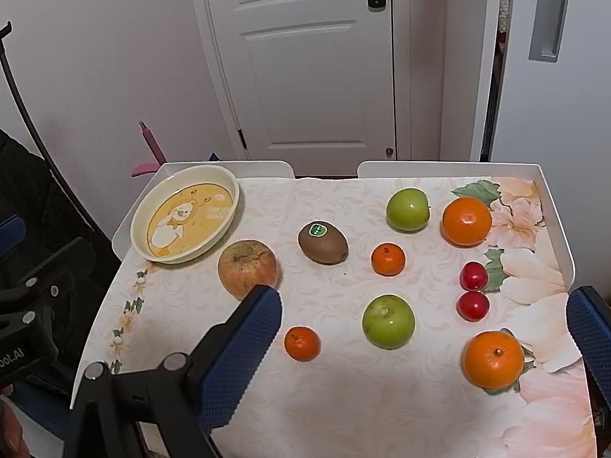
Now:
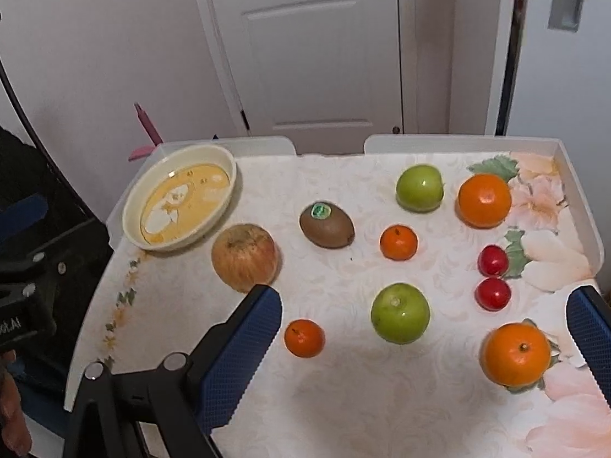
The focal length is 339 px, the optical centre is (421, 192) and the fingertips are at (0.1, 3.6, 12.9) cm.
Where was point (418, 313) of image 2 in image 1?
[404, 321]
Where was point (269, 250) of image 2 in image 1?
[271, 264]
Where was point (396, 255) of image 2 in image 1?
[385, 270]
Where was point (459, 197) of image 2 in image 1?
[444, 219]
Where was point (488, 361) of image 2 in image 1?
[467, 365]
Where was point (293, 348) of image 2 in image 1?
[292, 352]
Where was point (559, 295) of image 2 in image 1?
[534, 308]
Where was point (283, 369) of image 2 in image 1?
[281, 371]
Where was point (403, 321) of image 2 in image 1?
[390, 328]
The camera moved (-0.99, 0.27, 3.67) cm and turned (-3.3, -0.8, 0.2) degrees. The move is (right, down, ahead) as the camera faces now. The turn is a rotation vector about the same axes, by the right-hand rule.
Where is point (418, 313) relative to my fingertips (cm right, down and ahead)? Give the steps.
Match in image 1: (404, 321)
Lens distortion: too large to triangulate
Depth by eye ≈ 26.8 cm
Right of the camera ≈ -0.3 cm
Down from the camera ≈ 10.0 cm
Offset = (right, down, depth) - fingertips = (-0.3, 10.0, 26.8) - (0.1, 3.6, 12.9) = (-0.4, 6.4, 13.9) cm
Would the fingertips close on that exact spot? no
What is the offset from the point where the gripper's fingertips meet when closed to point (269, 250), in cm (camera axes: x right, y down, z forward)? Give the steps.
Match in image 1: (271, 264)
Lens distortion: too large to triangulate
Depth by eye ≈ 30.8 cm
Right of the camera ≈ -15.1 cm
Down from the camera ≈ 5.7 cm
Offset = (right, down, depth) - fingertips = (-15.1, 5.7, 30.8) - (0.1, 3.6, 12.9) = (-15.2, 2.1, 17.9) cm
Would the fingertips close on that exact spot? no
